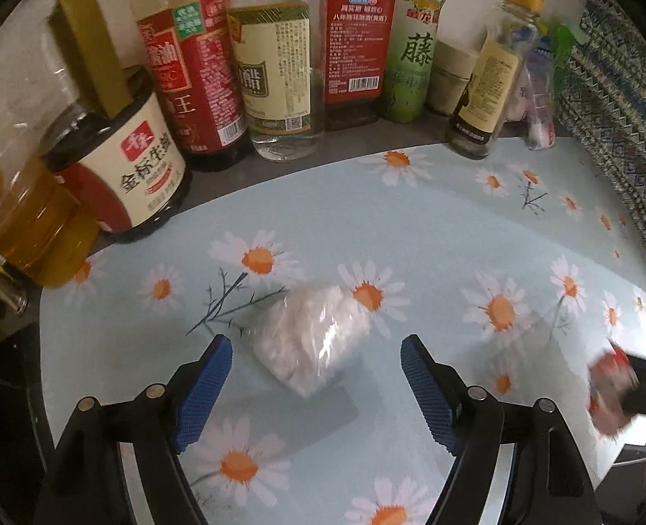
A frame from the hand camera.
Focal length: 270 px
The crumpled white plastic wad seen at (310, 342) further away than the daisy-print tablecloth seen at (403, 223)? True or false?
false
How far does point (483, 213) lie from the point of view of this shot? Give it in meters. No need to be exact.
0.20
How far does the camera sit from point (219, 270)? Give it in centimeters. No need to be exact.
17
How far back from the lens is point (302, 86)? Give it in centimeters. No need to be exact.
15
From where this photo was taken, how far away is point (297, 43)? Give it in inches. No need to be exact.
5
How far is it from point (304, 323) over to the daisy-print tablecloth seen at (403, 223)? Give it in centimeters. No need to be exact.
11
